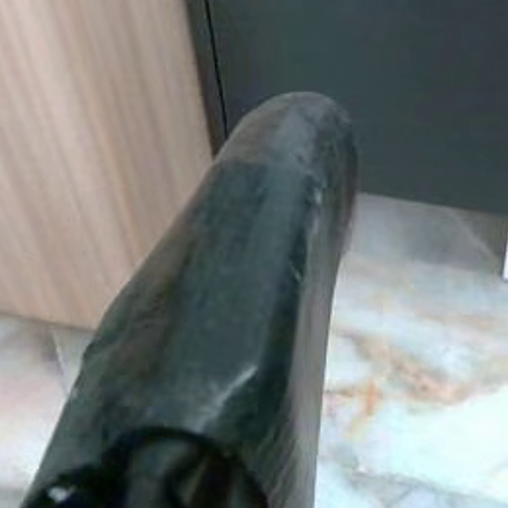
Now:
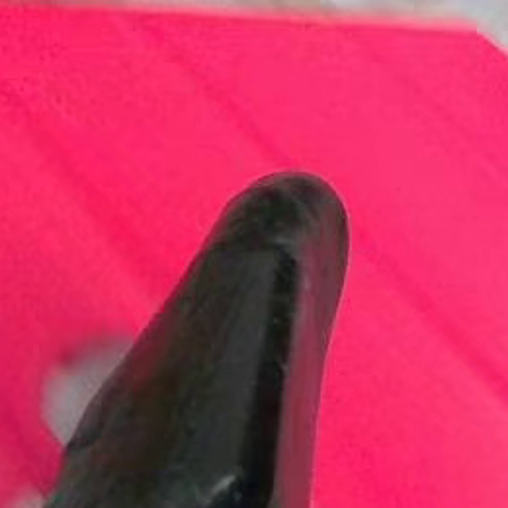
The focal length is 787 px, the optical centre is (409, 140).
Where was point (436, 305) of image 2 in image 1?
out of view
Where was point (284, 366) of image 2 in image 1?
on the gripper
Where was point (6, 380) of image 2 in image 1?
out of view
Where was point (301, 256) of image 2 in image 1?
on the gripper
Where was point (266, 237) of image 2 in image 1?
on the gripper
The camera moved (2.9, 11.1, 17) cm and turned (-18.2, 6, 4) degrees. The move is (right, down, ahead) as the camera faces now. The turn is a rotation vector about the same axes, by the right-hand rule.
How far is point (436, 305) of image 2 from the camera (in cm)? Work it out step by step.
Same point in image 1: out of view, so can't triangulate
Depth ~ 21.1 cm
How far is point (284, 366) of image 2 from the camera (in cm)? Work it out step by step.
Same point in image 1: it moves with the camera, so can't triangulate
Depth ~ 6.2 cm
